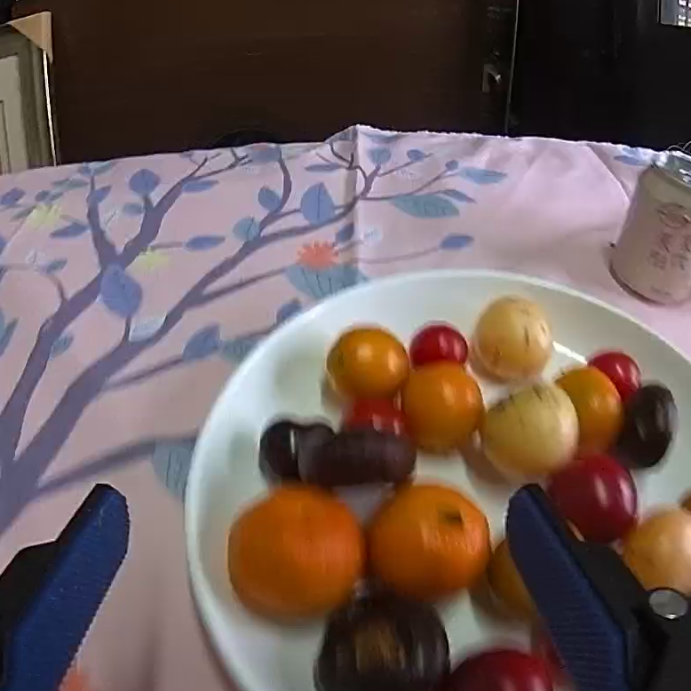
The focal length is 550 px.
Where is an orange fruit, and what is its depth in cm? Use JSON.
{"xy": [297, 547], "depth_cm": 16.2}
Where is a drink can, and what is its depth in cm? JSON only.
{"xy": [671, 222], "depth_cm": 28.4}
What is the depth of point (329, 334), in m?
0.259
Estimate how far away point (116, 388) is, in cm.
26.6
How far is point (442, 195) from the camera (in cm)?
40.2
